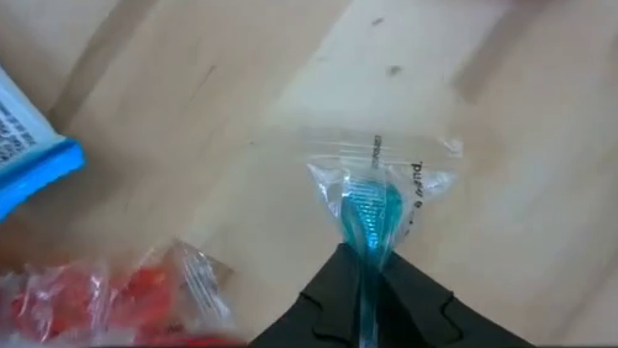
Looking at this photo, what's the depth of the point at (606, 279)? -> 17.2 centimeters, roughly.
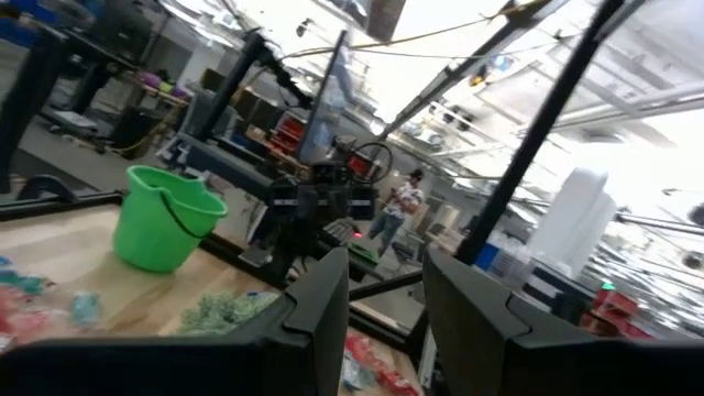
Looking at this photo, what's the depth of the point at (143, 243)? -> 54.3 centimeters, roughly.
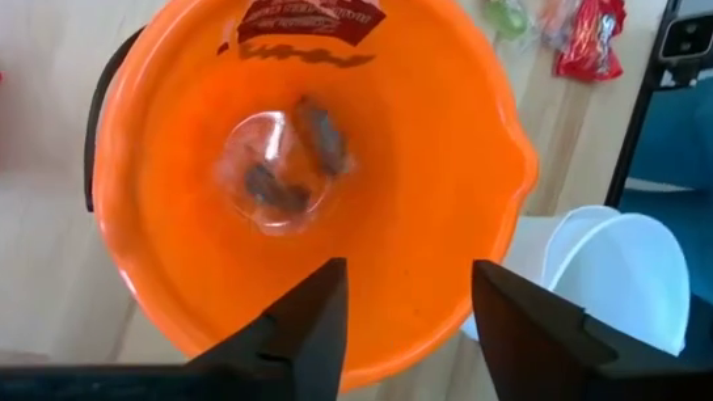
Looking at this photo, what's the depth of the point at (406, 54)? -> 20.0 centimeters, roughly.
